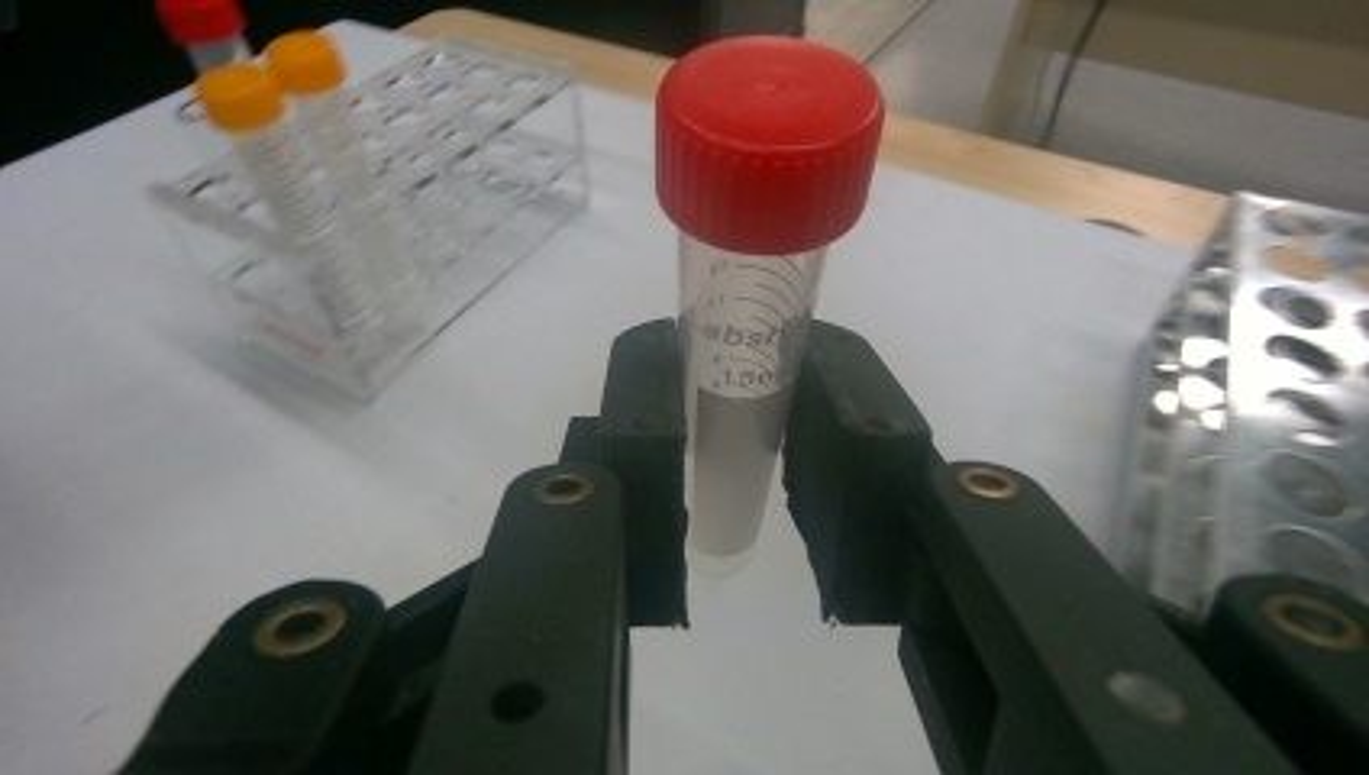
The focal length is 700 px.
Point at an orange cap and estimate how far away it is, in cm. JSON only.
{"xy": [240, 92], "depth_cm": 19.4}
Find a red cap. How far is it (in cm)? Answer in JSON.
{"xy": [766, 104], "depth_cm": 5.7}
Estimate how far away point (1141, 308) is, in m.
0.309
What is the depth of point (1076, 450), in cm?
25.7
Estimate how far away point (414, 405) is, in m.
0.274
